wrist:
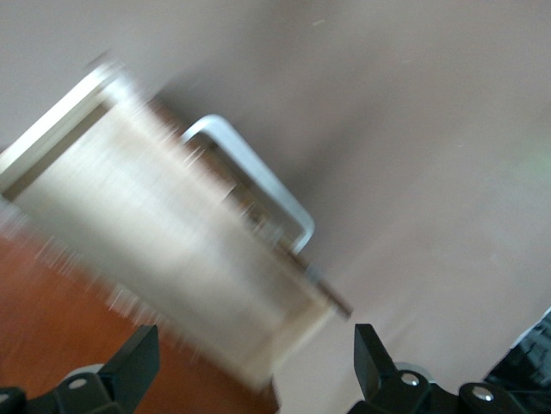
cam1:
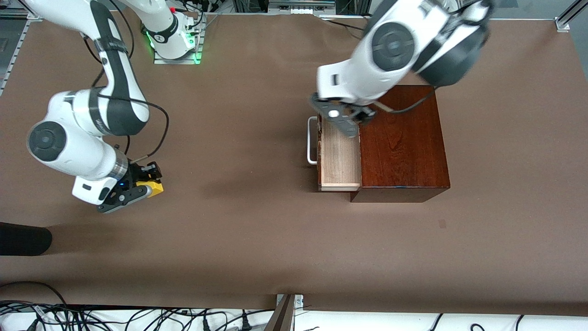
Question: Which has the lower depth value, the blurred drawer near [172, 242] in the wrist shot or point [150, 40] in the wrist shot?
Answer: blurred drawer near [172, 242] in the wrist shot

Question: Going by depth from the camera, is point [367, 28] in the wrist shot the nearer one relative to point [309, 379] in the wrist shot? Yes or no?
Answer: Yes

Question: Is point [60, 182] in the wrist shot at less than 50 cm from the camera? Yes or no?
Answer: Yes

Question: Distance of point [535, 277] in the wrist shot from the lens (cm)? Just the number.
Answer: 65.8

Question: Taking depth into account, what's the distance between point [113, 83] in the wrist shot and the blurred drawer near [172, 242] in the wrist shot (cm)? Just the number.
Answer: 15.9

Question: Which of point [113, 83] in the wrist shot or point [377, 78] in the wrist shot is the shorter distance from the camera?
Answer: point [113, 83] in the wrist shot

